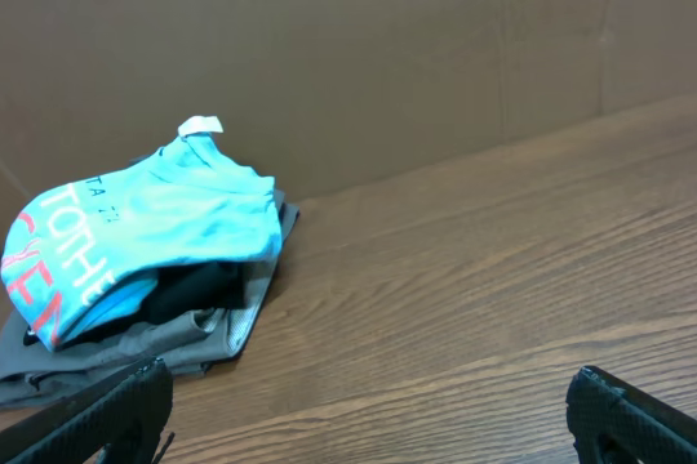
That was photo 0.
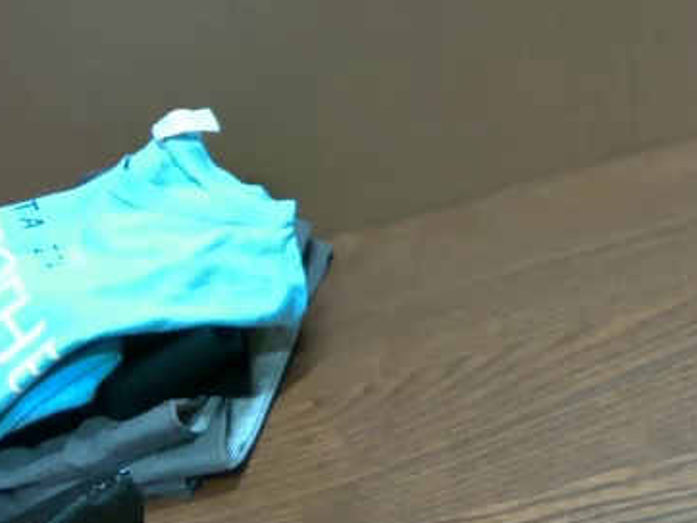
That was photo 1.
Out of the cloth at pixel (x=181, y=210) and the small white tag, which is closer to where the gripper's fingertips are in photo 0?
the cloth
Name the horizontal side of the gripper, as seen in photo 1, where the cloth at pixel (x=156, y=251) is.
left
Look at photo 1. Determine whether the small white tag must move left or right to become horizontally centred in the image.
right
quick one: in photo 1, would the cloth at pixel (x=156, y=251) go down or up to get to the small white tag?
up
